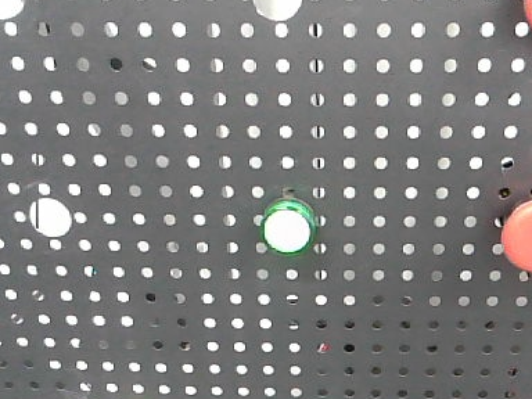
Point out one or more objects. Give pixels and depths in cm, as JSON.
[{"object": "black perforated pegboard panel", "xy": [243, 283], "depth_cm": 37.5}, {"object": "green illuminated push button", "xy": [287, 226], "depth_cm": 34.6}]
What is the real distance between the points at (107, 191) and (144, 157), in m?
0.029
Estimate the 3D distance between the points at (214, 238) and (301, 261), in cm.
4.8
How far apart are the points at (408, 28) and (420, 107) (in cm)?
3.7
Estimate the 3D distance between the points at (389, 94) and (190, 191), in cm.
11.2
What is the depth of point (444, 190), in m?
0.346
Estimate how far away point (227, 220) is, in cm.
35.8
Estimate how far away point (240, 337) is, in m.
0.390
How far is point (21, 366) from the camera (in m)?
0.412
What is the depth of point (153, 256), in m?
0.368
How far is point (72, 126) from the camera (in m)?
0.341
